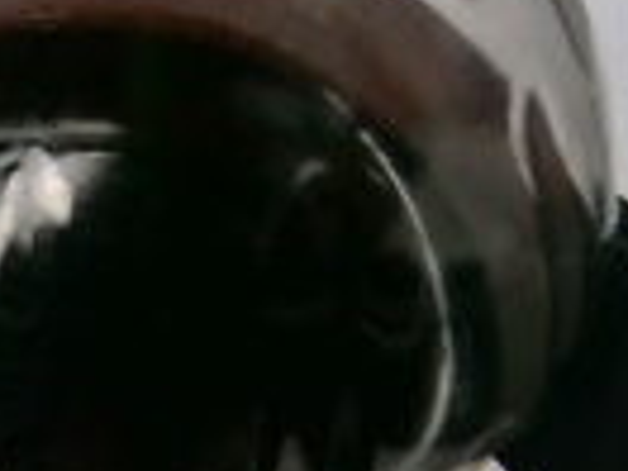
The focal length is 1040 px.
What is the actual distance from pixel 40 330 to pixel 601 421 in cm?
5.1

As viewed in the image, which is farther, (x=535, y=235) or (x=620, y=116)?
(x=620, y=116)

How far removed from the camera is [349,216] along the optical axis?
6.6cm

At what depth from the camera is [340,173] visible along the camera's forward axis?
0.07 meters

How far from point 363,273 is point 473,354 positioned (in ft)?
0.04

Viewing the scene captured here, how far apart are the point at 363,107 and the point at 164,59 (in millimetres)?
13

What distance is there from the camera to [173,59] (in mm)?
63

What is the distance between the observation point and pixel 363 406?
6.8 centimetres

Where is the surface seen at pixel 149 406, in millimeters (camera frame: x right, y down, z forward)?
(-10, 10, 63)

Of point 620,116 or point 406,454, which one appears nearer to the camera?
point 406,454

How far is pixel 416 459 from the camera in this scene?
7.1 cm

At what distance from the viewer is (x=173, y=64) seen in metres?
0.06

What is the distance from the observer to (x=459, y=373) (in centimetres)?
7.2

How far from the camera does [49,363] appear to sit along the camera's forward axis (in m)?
0.06

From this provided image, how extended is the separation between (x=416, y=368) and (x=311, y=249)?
0.035ft

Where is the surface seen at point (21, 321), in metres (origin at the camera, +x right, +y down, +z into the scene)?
(-0.018, 0.005, 0.061)

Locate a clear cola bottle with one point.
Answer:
(126,173)
